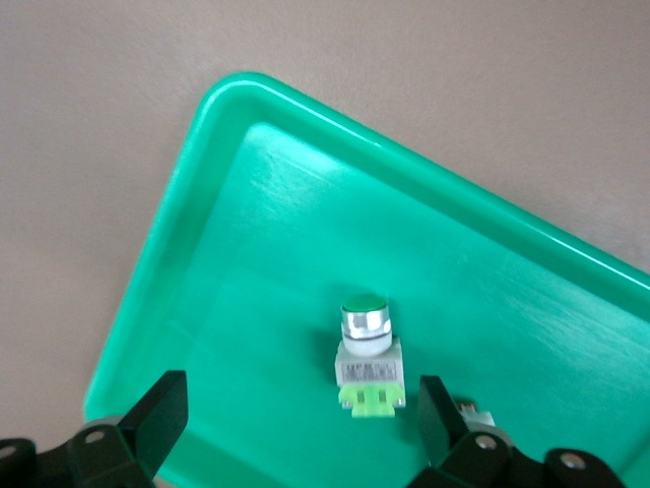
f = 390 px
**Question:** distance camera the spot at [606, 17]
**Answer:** 195 mm

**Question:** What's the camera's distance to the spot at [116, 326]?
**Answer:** 238 mm

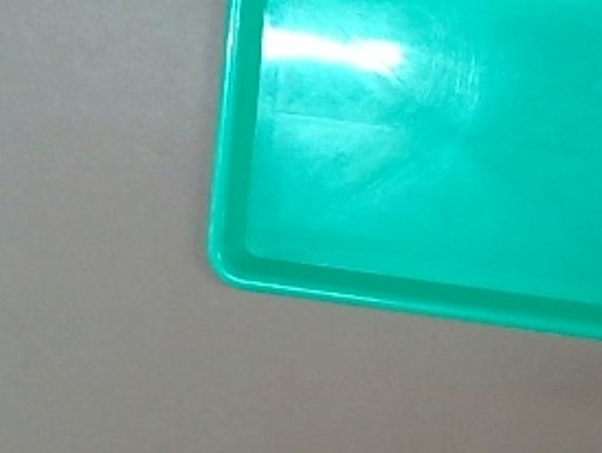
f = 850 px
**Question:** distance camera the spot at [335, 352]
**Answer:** 638 mm

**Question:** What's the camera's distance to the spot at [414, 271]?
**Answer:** 619 mm

